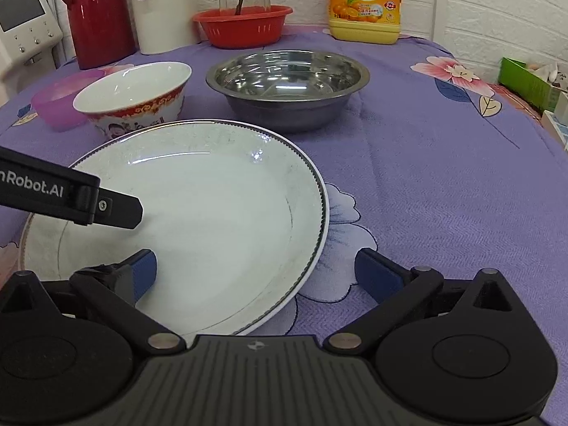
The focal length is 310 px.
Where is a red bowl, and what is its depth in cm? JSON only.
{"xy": [256, 27], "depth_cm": 47.4}
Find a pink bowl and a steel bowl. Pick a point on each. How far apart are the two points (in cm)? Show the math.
Pink bowl: pixel (53, 102), depth ≈ 26.9 cm
Steel bowl: pixel (288, 104), depth ≈ 21.5 cm
Difference in the image plane ≈ 23.9 cm
Depth difference = 26.9 − 21.5 = 5.4 cm
Straight-line distance = √(difference in the image plane² + depth difference²) = √(23.9² + 5.4²) = 24.5 cm
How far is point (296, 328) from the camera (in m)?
0.125
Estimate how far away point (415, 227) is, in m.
0.163
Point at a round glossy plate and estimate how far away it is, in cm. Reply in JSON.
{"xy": [235, 224], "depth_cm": 17.2}
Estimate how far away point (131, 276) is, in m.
0.099
